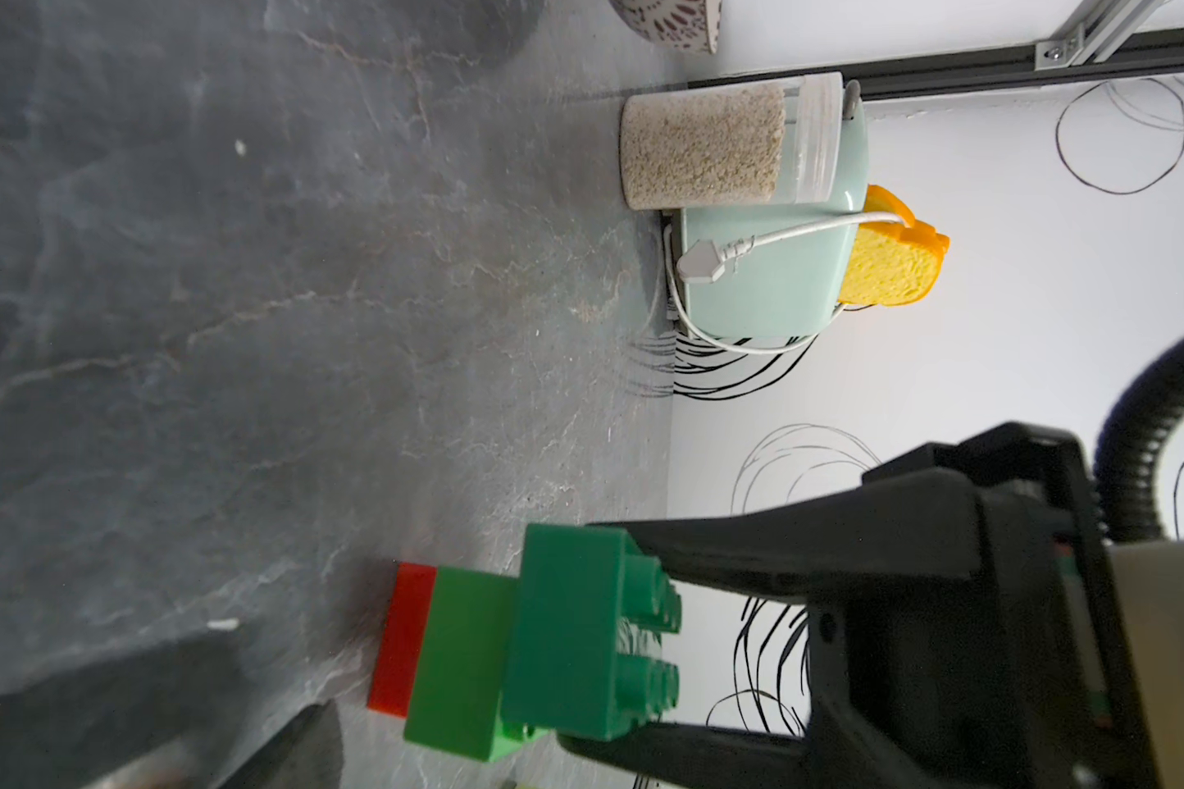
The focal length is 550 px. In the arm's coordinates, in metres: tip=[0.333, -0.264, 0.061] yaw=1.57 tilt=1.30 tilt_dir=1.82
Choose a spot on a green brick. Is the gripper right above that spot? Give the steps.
Green brick: pixel (582, 686)
Where the gripper would land: (462, 700)
Gap right in the image: about -0.002 m
Gap up in the image: about 0.009 m
Image right, in the arm's axes = (cos(yaw), sin(yaw)) = (cos(1.57), sin(1.57)) = (0.001, 1.000)
Image up, in the arm's axes = (-sin(yaw), cos(yaw)) = (-1.000, 0.001)
Move = gap right * image right + gap up * image up = -0.002 * (0.001, 1.000) + 0.009 * (-1.000, 0.001) = (-0.009, -0.002) m
Target = tip + move = (0.333, -0.264) + (-0.009, -0.002) = (0.324, -0.266) m
Length of the move = sqrt((-0.009)^2 + (-0.002)^2) = 0.009 m
Lined up (within 0.02 m)? 0.009 < 0.02, so yes
